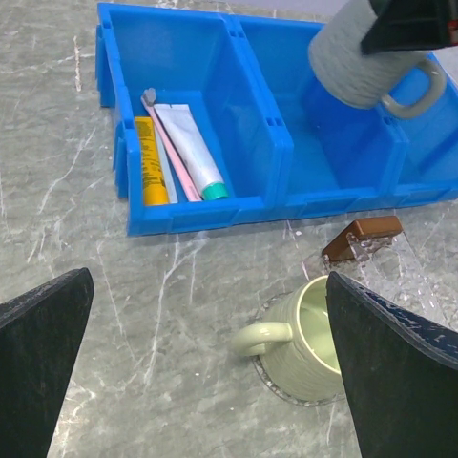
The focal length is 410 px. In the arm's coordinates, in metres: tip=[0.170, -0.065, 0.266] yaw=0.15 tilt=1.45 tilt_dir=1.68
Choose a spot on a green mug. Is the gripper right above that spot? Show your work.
Green mug: pixel (291, 343)
Where the gripper would land: (131, 401)
Error right in the picture ≈ 0.119 m
Error up in the picture ≈ 0.041 m
Picture right, in the arm's axes = (cos(yaw), sin(yaw)) = (cos(0.15), sin(0.15)) = (0.989, 0.149)
Picture up, in the arm's axes = (-sin(yaw), cos(yaw)) = (-0.149, 0.989)
Move = error right × picture right + error up × picture up = 0.119 × (0.989, 0.149) + 0.041 × (-0.149, 0.989) = (0.112, 0.058) m
Goal = tip + move = (0.170, -0.065) + (0.112, 0.058) = (0.282, -0.007) m
Distance to move = √(0.112² + 0.058²) = 0.126 m
Lined up (within 0.02 m)? 0.126 ≥ 0.02, so no
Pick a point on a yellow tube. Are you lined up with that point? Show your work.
Yellow tube: pixel (156, 196)
Where the gripper would land: (131, 401)
Error right in the picture ≈ -0.003 m
Error up in the picture ≈ 0.197 m
Picture right, in the arm's axes = (cos(yaw), sin(yaw)) = (cos(0.15), sin(0.15)) = (0.989, 0.149)
Picture up, in the arm's axes = (-sin(yaw), cos(yaw)) = (-0.149, 0.989)
Move = error right × picture right + error up × picture up = -0.003 × (0.989, 0.149) + 0.197 × (-0.149, 0.989) = (-0.032, 0.194) m
Goal = tip + move = (0.170, -0.065) + (-0.032, 0.194) = (0.138, 0.129) m
Distance to move = √((-0.032)² + 0.194²) = 0.197 m
Lined up (within 0.02 m)? 0.197 ≥ 0.02, so no
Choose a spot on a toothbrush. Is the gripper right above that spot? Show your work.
Toothbrush: pixel (150, 97)
Where the gripper would land: (131, 401)
Error right in the picture ≈ -0.024 m, ignoring height (the point only appears right of the landing spot because of the viewpoint)
Error up in the picture ≈ 0.350 m
Picture right, in the arm's axes = (cos(yaw), sin(yaw)) = (cos(0.15), sin(0.15)) = (0.989, 0.149)
Picture up, in the arm's axes = (-sin(yaw), cos(yaw)) = (-0.149, 0.989)
Move = error right × picture right + error up × picture up = -0.024 × (0.989, 0.149) + 0.350 × (-0.149, 0.989) = (-0.076, 0.343) m
Goal = tip + move = (0.170, -0.065) + (-0.076, 0.343) = (0.094, 0.278) m
Distance to move = √((-0.076)² + 0.343²) = 0.351 m
Lined up (within 0.02 m)? 0.351 ≥ 0.02, so no
